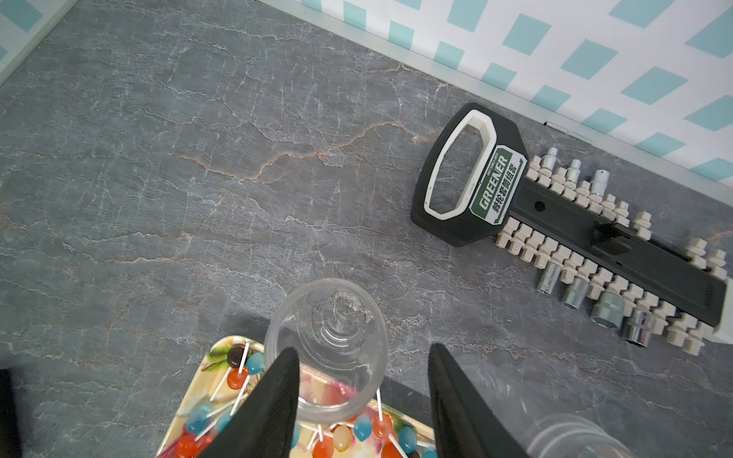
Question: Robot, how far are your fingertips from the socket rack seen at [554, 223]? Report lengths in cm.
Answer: 22.3 cm

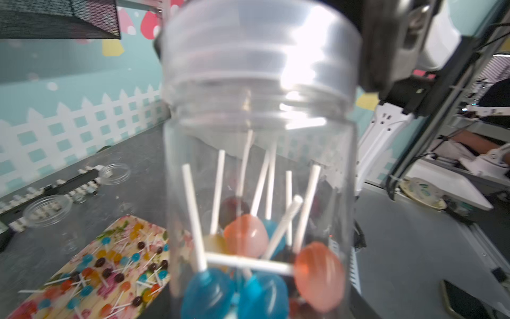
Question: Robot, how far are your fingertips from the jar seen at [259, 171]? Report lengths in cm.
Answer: 5.7 cm

